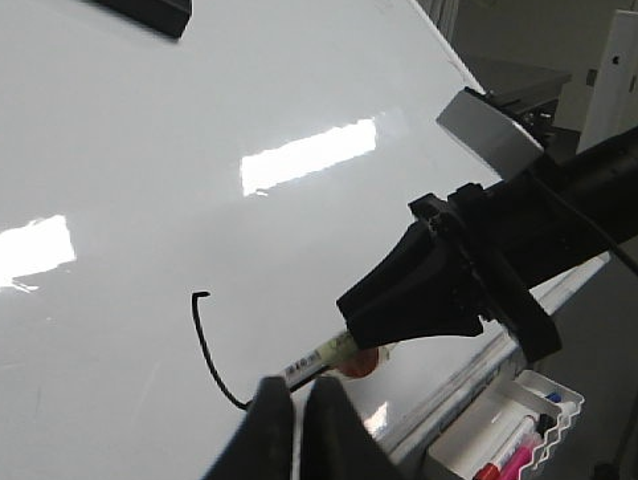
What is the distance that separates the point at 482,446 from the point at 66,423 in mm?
519

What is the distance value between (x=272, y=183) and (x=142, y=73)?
12.8 cm

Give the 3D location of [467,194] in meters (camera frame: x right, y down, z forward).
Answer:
(0.083, -0.025, 0.365)

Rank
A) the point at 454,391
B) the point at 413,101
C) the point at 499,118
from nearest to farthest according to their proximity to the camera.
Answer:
the point at 499,118, the point at 454,391, the point at 413,101

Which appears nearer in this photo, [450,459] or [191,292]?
[191,292]

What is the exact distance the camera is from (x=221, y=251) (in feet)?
1.463

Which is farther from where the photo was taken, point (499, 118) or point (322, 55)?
point (322, 55)

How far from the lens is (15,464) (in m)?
0.294

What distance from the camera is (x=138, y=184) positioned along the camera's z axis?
1.409ft

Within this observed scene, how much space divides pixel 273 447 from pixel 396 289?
281 mm

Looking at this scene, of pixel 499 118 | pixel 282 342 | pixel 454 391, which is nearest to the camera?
pixel 499 118

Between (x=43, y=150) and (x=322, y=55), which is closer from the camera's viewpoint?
(x=43, y=150)

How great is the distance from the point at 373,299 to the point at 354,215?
205mm

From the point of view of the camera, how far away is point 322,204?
0.545 meters

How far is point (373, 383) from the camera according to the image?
1.555 ft

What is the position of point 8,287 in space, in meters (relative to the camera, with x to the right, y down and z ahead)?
(-0.161, 0.024, 0.336)

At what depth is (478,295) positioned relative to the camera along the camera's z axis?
352 mm

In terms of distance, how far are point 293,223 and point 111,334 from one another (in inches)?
7.45

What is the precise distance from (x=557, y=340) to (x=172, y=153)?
287 mm

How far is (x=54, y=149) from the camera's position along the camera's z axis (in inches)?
15.81

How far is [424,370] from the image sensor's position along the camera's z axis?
1.701ft

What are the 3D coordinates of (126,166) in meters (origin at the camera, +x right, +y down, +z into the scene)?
(-0.128, -0.049, 0.432)

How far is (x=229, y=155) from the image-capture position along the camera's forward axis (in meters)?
0.505
